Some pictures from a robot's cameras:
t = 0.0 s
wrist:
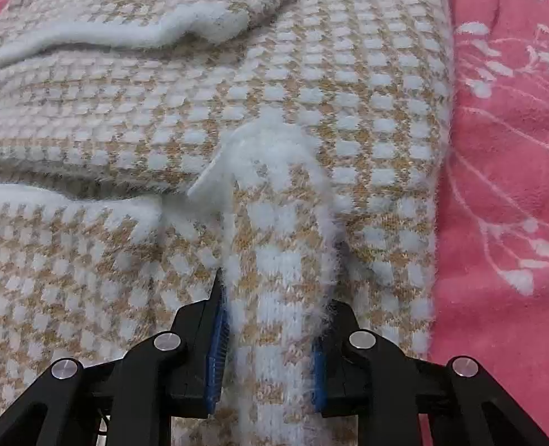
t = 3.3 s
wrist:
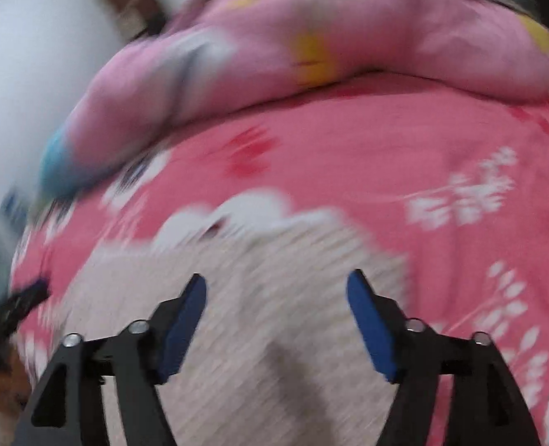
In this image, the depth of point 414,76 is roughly 34 centimetres.
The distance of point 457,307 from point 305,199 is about 19 centimetres.
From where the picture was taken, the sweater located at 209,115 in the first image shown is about 12 centimetres away.
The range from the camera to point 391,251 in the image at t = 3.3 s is 19 centimetres.
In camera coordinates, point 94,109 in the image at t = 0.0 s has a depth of 13 centimetres.
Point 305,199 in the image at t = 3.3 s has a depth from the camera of 27 centimetres.
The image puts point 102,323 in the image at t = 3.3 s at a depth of 22 centimetres.
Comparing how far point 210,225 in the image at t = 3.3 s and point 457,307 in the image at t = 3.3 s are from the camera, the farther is point 210,225 in the image at t = 3.3 s.
